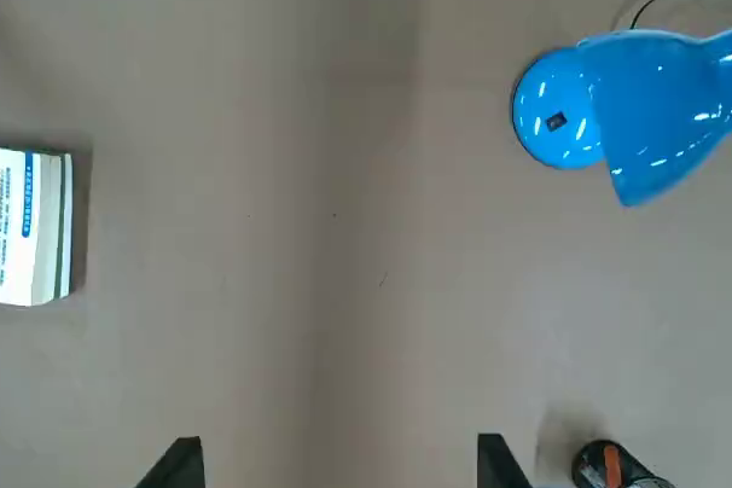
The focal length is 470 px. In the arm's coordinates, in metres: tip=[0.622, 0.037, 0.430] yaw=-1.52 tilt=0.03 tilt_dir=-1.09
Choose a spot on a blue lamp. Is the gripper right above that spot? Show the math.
Blue lamp: pixel (643, 102)
Going straight down, the gripper lands at: (355, 282)
Gap right in the picture ~ 0.158 m
Gap up in the picture ~ 0.135 m
Picture right, in the arm's axes = (cos(yaw), sin(yaw)) = (cos(-1.52), sin(-1.52)) = (0.051, -0.999)
Picture up, in the arm's axes = (-sin(yaw), cos(yaw)) = (0.999, 0.051)
Move = gap right * picture right + gap up * picture up = 0.158 * (0.051, -0.999) + 0.135 * (0.999, 0.051) = (0.143, -0.151) m
Goal = tip + move = (0.622, 0.037) + (0.143, -0.151) = (0.765, -0.114) m
Length of the move = sqrt(0.143**2 + (-0.151)**2) = 0.208 m
Lined up (within 0.02 m)? 0.208 >= 0.02, so no
